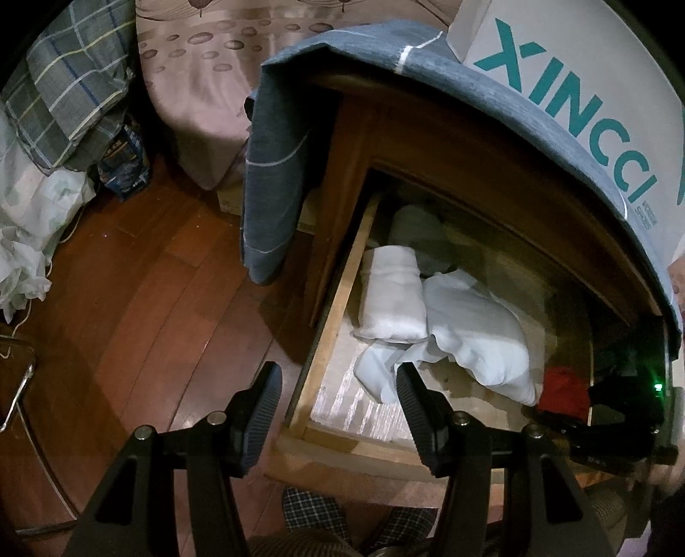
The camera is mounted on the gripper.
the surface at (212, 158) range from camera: 43 centimetres
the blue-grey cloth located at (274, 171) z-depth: 15 centimetres
